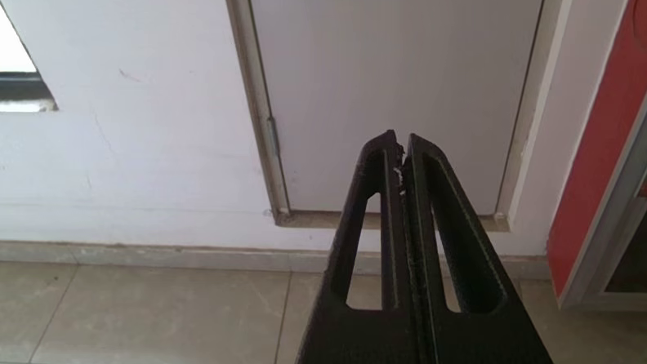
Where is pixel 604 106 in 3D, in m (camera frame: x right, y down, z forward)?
(0.484, -0.130, 0.897)

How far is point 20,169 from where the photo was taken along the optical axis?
1289mm

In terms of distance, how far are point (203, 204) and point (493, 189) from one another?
2.210ft

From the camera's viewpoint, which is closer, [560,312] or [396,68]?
[396,68]

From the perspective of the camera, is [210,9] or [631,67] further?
[210,9]

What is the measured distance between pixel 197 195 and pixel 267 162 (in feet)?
0.67

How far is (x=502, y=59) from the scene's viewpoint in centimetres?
95.4

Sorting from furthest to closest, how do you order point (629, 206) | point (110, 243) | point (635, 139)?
point (110, 243), point (629, 206), point (635, 139)

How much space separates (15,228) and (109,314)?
34.7cm

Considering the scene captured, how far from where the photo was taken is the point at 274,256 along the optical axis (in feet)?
4.58

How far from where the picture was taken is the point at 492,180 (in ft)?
3.85

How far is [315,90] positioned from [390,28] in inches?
7.79

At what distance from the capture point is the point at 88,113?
1.13 meters

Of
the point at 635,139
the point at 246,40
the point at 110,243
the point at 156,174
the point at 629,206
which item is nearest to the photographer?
the point at 635,139

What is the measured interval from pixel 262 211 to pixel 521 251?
2.082 ft

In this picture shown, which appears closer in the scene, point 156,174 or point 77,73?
point 77,73

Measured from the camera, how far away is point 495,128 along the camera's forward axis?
106.9 cm

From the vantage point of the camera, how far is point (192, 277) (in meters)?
1.44

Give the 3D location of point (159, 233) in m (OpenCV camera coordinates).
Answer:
(-0.414, 0.131, 1.398)

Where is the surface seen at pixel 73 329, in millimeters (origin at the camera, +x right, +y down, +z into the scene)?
(-617, 366, 1377)

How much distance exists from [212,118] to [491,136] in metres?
0.57

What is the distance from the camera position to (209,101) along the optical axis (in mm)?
1067

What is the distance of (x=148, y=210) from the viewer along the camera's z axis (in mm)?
1338
